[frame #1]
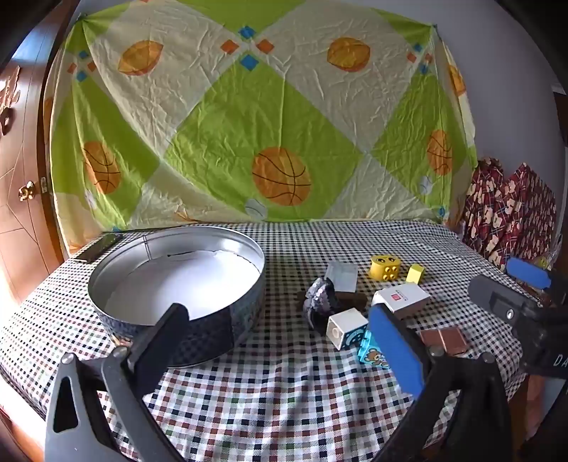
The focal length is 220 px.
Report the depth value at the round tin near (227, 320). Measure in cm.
20.6 centimetres
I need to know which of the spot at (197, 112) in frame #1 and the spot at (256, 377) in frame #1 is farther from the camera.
the spot at (197, 112) in frame #1
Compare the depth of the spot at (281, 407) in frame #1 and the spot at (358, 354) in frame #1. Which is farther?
the spot at (358, 354) in frame #1
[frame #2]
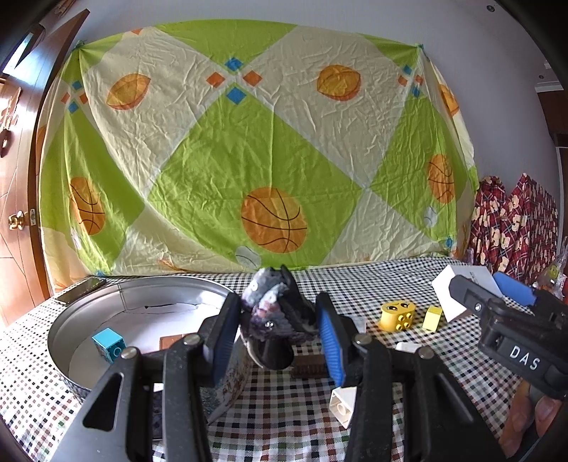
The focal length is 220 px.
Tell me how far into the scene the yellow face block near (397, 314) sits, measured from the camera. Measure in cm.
26.8 centimetres
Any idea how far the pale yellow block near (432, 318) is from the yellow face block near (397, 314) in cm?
6.5 centimetres
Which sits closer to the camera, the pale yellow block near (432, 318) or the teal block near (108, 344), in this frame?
the teal block
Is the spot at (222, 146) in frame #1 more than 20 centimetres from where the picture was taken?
yes
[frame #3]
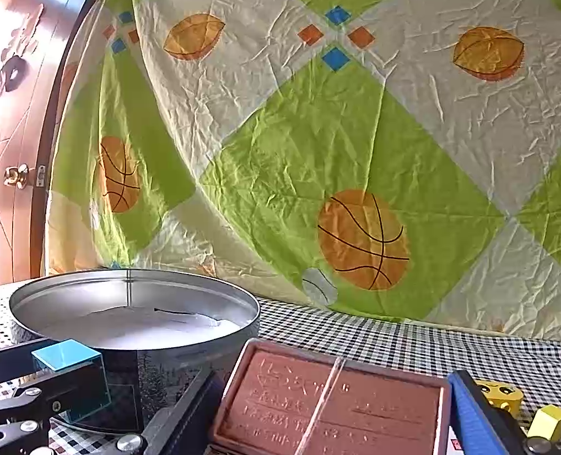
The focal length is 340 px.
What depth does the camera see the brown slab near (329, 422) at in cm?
8.7 centimetres
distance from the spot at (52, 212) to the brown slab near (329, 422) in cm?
84.1 centimetres
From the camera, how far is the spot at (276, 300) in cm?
59.2 centimetres
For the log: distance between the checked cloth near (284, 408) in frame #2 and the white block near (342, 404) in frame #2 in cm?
5.9 centimetres
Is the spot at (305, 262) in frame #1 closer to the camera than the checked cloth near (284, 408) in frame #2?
no
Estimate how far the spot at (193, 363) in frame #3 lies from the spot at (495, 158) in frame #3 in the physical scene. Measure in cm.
52.1 centimetres
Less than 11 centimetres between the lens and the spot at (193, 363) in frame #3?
no
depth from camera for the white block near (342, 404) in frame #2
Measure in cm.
13.9 centimetres
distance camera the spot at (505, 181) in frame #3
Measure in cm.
46.0 centimetres
